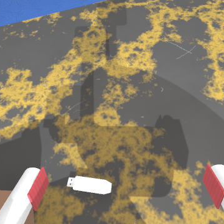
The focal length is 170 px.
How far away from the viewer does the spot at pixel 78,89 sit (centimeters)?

around 21.5cm

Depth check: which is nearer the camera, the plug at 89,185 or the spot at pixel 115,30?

the plug at 89,185

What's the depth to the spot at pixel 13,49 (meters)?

around 0.262m

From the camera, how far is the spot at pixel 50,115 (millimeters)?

around 202mm

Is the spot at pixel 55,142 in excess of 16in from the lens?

no

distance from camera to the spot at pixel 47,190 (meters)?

around 0.164m

